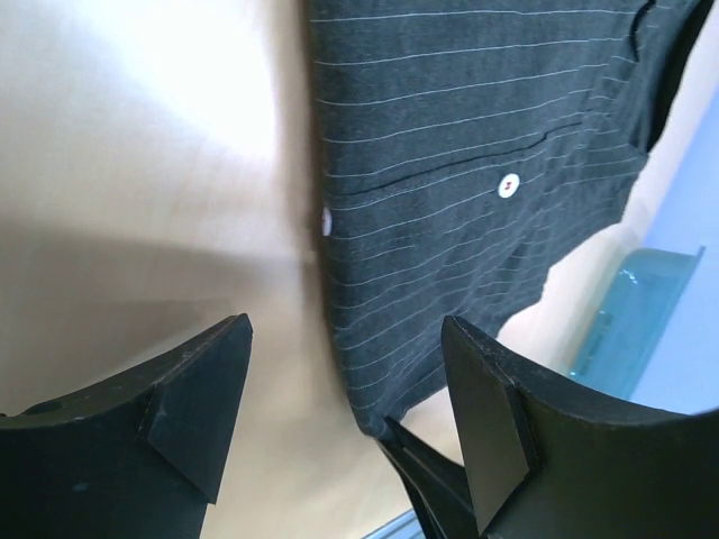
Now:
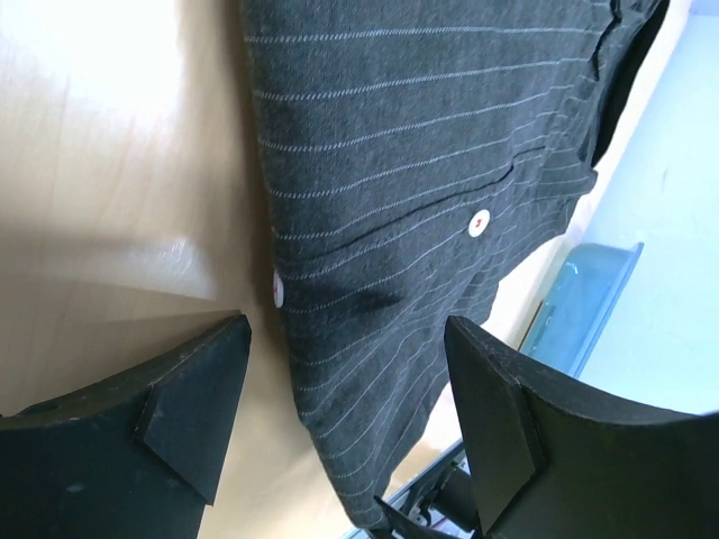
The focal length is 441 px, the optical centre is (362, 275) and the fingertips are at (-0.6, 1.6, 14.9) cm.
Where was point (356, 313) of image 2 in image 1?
[389, 247]
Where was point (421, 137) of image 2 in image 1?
[448, 101]
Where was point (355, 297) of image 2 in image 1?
[388, 231]
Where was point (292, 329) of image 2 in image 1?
[335, 254]
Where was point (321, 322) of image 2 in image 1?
[359, 249]
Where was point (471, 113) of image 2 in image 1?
[494, 83]
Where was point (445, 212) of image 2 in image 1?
[474, 171]
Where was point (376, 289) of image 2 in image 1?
[406, 227]
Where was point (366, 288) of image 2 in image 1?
[398, 225]
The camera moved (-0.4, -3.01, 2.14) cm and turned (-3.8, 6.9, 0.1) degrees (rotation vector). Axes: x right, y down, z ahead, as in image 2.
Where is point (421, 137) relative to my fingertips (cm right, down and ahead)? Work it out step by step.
In image 1: (448, 101)
Lens distortion: small
Without the rotation = (448, 101) rotated by (3.8, -6.9, -0.1) degrees = (395, 69)
Parallax in y = 69 − 137 = -68 px
Pixels from centre = 69 − 275 = -206 px
Depth = (focal length × move down − pixels from centre × move ahead) / parallax = (441 × (-3.01) − (-206) × 2.14) / (-68) = (-1327.41 − (-440.84)) / (-68) = -886.57 / (-68) = 13.0 cm
Right of the camera = (x − centre x) × depth / focal length = (421 − 362) × 13.0 / 441 = 1.7 cm
Down from the camera = (y − centre y) × depth / focal length = (137 − 275) × 13.0 / 441 = -4.1 cm
Offset = (right, down, depth) − fingertips = (1.7, -4.1, 13.0) − (-0.6, 1.6, 14.9) = (2.3, -5.7, -1.9) cm
Would the fingertips close on that exact spot? no
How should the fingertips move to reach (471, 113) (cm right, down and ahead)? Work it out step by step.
In image 1: (494, 83)
Lens distortion: small
Without the rotation = (494, 83) rotated by (3.8, -6.9, -0.1) degrees = (441, 53)
Parallax in y = 53 − 113 = -60 px
Pixels from centre = 53 − 275 = -222 px
Depth = (focal length × move down − pixels from centre × move ahead) / parallax = (441 × (-3.01) − (-222) × 2.14) / (-60) = (-1327.41 − (-475.08)) / (-60) = -852.33 / (-60) = 14.2 cm
Right of the camera = (x − centre x) × depth / focal length = (471 − 362) × 14.2 / 441 = 3.5 cm
Down from the camera = (y − centre y) × depth / focal length = (113 − 275) × 14.2 / 441 = -5.2 cm
Offset = (right, down, depth) − fingertips = (3.5, -5.2, 14.2) − (-0.6, 1.6, 14.9) = (4.1, -6.8, -0.7) cm
Would the fingertips close on that exact spot? no
